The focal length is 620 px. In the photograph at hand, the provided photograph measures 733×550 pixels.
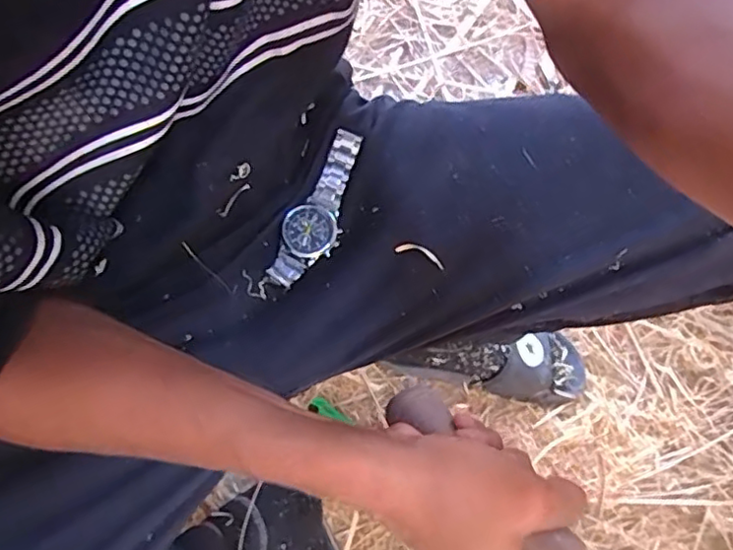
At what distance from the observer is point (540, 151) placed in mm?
392

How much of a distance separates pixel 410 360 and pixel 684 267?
37.8cm

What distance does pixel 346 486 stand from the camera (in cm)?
27.9

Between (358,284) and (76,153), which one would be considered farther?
(358,284)

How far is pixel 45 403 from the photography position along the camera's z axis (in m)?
0.288

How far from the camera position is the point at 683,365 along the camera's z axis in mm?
774

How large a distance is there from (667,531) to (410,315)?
0.505 m

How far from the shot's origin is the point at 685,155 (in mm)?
188

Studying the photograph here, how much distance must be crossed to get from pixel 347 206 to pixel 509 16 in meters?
0.583

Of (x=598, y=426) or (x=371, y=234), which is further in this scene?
(x=598, y=426)

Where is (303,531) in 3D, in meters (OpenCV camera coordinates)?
(-0.064, 0.262, 0.631)

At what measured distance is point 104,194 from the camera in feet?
1.076

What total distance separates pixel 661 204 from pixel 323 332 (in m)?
0.221

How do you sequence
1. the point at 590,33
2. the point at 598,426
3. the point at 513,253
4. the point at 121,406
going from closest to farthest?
the point at 590,33 < the point at 121,406 < the point at 513,253 < the point at 598,426

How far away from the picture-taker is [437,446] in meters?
0.297

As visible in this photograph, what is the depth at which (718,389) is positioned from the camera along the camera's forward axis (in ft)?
2.489

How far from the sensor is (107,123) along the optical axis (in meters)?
0.304

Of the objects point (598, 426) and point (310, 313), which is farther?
point (598, 426)

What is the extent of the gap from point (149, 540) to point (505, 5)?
31.90 inches

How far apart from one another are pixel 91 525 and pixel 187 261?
17.3 cm

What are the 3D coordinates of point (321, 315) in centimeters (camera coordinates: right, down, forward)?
(-3.0, 2.8, 41.9)

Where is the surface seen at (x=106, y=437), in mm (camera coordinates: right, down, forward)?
(-125, 78, 295)

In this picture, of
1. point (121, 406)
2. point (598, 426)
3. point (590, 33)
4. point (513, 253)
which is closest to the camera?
point (590, 33)
